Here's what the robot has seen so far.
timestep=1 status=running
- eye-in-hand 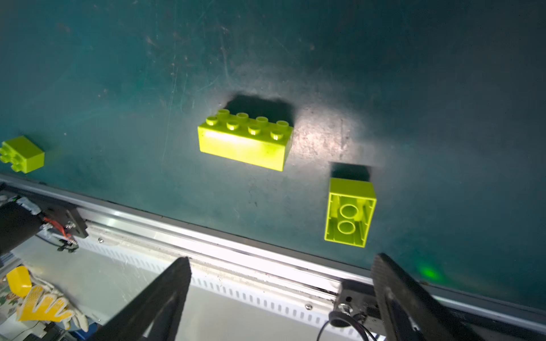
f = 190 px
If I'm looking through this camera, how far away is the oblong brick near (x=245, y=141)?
about 12.6 cm
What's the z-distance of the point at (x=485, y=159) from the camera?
about 12.5 cm
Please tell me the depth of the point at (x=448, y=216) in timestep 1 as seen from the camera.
about 15.0 cm
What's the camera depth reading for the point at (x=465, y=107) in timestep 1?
about 11.5 cm
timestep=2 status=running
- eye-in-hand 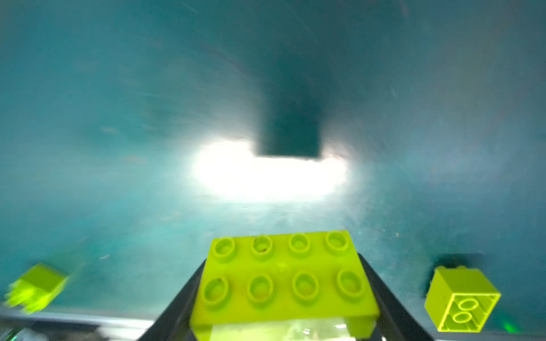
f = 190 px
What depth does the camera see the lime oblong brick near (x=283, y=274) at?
about 6.8 cm
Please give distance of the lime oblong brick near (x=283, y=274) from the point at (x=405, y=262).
about 15.5 cm
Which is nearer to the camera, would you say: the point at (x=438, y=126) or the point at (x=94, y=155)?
the point at (x=438, y=126)
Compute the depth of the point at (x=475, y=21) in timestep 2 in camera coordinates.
about 9.7 cm
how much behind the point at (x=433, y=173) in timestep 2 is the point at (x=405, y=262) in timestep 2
about 3.4 cm
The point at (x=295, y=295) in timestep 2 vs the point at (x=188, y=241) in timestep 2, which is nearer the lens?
the point at (x=295, y=295) in timestep 2
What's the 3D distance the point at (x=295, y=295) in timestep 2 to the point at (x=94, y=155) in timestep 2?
about 17.2 cm
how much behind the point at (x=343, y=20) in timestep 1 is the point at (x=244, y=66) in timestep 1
about 2.6 cm
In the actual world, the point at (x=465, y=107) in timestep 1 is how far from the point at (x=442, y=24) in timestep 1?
about 4.8 cm
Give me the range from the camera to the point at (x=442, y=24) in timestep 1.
about 10.1 cm
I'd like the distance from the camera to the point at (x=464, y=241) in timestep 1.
about 15.6 cm
